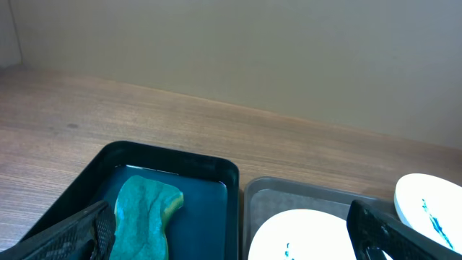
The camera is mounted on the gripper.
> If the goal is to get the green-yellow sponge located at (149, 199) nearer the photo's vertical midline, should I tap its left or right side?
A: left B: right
A: left
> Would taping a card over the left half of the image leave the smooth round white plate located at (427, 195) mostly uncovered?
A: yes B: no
A: yes
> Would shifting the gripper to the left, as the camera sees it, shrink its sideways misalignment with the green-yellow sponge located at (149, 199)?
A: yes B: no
A: yes
